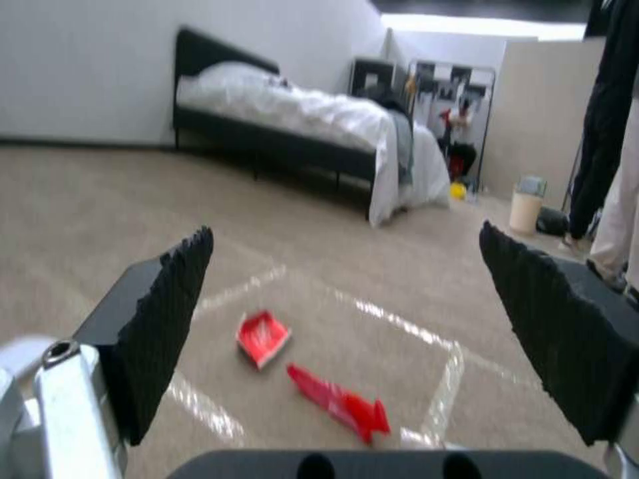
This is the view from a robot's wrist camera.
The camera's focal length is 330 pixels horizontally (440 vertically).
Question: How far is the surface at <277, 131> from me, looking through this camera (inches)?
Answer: approximately 93.3 in

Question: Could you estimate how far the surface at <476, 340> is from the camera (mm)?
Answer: approximately 1011 mm

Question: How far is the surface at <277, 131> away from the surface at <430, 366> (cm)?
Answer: approximately 184.0 cm

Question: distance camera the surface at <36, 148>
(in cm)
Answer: approximately 207.6 cm

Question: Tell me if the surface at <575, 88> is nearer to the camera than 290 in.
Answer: yes

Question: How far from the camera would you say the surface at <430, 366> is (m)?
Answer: approximately 0.848 m

